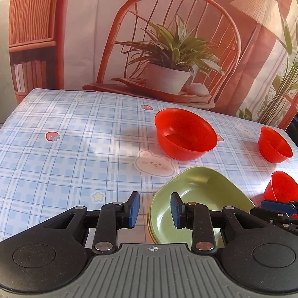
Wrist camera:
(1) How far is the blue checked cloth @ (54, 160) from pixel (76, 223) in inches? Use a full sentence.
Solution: The straight-line distance between the blue checked cloth @ (54, 160) and pixel (76, 223) is 8.1 in.
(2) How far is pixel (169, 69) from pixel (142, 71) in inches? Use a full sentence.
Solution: The straight-line distance between pixel (169, 69) and pixel (142, 71) is 3.2 in.
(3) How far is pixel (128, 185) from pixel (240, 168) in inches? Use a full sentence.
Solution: The straight-line distance between pixel (128, 185) and pixel (240, 168) is 9.5 in.
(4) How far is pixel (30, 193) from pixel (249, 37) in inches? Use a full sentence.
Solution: The straight-line distance between pixel (30, 193) and pixel (249, 37) is 26.7 in.
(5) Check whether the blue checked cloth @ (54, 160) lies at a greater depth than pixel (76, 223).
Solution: yes
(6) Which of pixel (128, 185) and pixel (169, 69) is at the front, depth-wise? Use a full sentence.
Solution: Looking at pixel (128, 185) and pixel (169, 69), the camera sits closer to pixel (128, 185).
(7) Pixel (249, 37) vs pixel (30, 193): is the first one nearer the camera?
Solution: no
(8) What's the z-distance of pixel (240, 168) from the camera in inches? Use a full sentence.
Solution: The distance from the camera to pixel (240, 168) is 13.0 in.
